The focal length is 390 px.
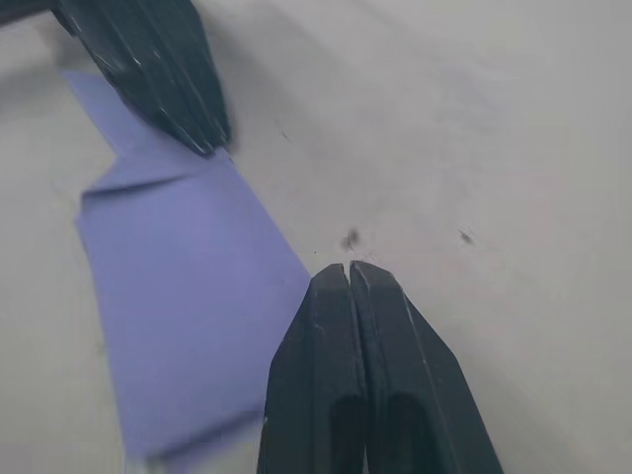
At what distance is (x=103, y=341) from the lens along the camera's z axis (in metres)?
0.095

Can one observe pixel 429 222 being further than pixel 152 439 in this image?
Yes

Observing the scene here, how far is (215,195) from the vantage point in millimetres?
121

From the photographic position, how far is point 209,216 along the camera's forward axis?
0.117 meters

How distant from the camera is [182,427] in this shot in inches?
3.23

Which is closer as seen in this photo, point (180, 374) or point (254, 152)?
point (180, 374)

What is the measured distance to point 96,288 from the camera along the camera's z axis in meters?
0.102

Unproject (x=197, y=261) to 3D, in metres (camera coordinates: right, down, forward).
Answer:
(-0.032, 0.007, 0.107)

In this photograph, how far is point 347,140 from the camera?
0.135m

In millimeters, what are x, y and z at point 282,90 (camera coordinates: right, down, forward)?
(-13, -55, 147)

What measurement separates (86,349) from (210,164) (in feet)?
0.211

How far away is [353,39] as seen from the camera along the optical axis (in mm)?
167

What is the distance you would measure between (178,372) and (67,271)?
1.82 inches

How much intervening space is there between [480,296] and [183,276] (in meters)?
0.081

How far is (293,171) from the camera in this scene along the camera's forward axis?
12.7cm

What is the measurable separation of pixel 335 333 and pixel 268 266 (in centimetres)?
4.5

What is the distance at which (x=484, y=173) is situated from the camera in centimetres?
12.9

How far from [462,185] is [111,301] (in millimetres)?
110

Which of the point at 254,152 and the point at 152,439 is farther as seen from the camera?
the point at 254,152

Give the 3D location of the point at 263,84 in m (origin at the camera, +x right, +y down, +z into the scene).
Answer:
(-0.020, -0.058, 0.149)

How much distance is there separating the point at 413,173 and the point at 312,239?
42 millimetres
